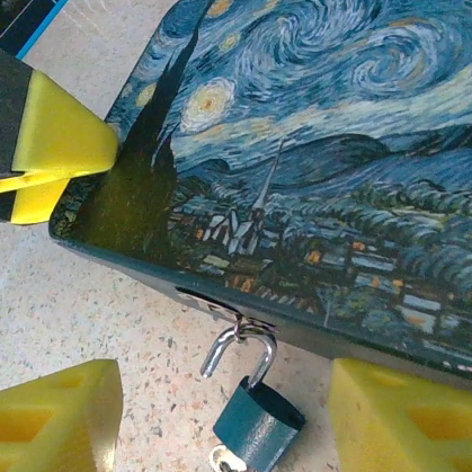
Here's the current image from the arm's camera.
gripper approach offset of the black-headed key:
no black-headed key in view
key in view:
yep
